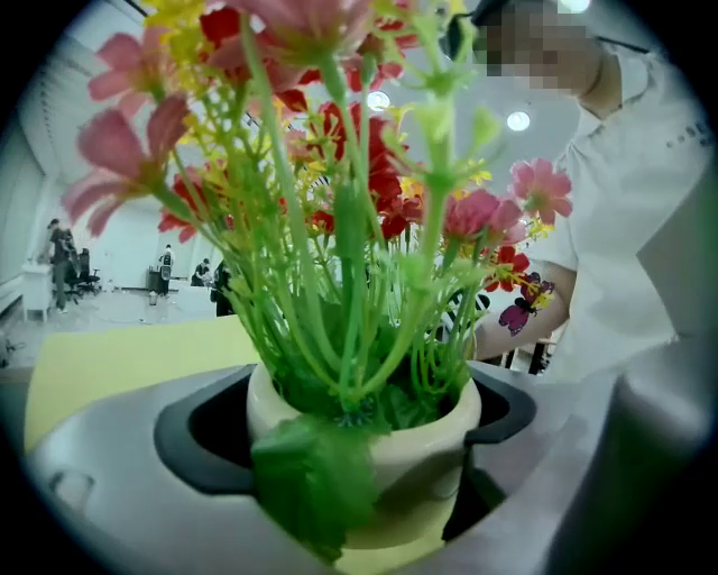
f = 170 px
Question: Which sits closer to the camera, the spot at (215, 330) or the spot at (231, 352), in this frame?
Answer: The spot at (231, 352) is closer.

Question: Find the real distance, not the image one, between the spot at (215, 330) and the spot at (231, 352). Roughly is fine.
Answer: About 19 centimeters, straight-line.

